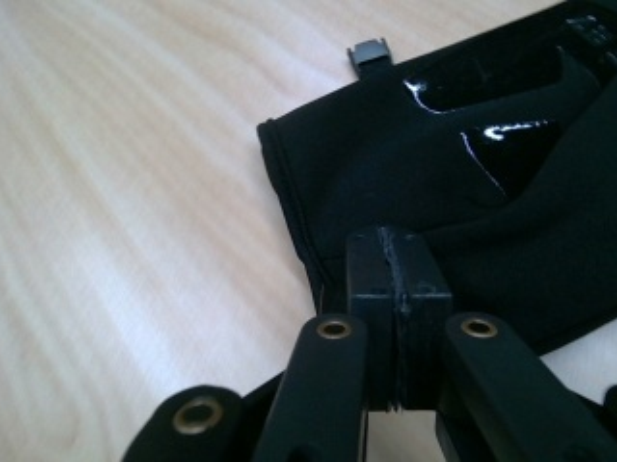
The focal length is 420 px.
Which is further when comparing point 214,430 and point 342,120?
point 342,120

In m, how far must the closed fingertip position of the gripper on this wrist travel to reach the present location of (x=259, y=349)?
0.042

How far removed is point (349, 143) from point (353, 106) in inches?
0.58

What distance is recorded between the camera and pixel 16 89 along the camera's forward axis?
6.63 inches

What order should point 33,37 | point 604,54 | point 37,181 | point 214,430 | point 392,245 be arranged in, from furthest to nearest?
point 33,37 > point 37,181 > point 604,54 > point 392,245 > point 214,430

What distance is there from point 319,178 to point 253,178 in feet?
0.098

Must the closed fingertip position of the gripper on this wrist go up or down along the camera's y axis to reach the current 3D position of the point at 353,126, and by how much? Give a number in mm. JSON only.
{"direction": "up", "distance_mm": 37}

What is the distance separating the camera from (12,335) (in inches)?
5.11

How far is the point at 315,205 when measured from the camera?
0.356 feet

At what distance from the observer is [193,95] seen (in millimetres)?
153

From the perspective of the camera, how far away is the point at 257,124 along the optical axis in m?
0.144

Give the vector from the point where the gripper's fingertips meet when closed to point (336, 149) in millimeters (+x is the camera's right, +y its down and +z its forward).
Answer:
(-11, -29, 6)

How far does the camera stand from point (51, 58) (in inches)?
6.77

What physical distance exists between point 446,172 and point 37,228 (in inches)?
5.07

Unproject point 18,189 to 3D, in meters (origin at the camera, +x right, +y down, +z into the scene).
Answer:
(-0.097, -0.014, 0.150)

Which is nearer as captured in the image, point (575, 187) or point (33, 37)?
point (575, 187)

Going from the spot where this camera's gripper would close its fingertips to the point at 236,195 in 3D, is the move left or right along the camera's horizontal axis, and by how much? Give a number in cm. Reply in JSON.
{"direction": "left", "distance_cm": 4.2}

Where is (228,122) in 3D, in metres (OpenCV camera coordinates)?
(-0.027, -0.037, 0.146)

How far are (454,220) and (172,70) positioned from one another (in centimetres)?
11.9

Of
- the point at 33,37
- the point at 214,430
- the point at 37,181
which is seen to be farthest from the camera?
the point at 33,37

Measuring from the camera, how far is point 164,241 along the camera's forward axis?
5.24 inches

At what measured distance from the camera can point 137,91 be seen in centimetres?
15.8

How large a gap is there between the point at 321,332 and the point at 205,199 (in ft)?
0.268

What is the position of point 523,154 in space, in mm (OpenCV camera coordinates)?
(56, -20, 104)

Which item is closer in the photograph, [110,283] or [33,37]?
[110,283]

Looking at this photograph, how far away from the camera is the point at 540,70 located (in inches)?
4.67
